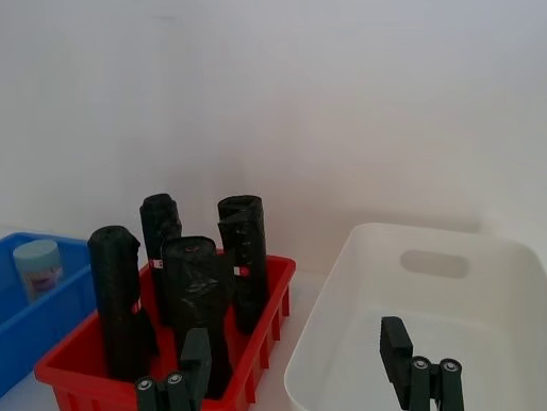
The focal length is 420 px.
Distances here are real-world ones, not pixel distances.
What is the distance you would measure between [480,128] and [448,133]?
0.035 m

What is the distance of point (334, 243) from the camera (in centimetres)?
59.7

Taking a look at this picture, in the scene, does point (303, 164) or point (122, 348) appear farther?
point (303, 164)

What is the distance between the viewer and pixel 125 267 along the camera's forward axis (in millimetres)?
376

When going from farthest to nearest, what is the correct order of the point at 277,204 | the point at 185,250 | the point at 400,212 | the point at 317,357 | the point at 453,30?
the point at 277,204 → the point at 400,212 → the point at 453,30 → the point at 317,357 → the point at 185,250

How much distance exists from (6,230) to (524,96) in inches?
33.01

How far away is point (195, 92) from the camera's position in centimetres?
57.4

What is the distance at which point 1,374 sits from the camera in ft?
1.342

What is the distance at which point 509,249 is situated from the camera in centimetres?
44.6

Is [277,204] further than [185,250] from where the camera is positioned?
Yes

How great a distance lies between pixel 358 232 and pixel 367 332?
0.116 m

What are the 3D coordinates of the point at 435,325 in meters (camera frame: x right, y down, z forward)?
(0.191, 0.141, 0.487)

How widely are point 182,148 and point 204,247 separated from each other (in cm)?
29.5

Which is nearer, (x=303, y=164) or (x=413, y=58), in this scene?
(x=413, y=58)

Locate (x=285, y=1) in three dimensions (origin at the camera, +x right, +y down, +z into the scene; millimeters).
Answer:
(15, -242, 494)

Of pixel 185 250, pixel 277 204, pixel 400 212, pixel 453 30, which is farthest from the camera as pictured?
pixel 277 204

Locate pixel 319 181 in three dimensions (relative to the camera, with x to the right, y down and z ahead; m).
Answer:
(0.063, -0.032, 0.568)

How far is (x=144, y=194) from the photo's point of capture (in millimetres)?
665

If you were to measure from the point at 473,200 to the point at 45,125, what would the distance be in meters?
0.641

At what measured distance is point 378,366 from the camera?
434mm

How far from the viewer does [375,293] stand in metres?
0.519

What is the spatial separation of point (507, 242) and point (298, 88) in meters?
0.303

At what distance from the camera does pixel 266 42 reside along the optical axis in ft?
1.704
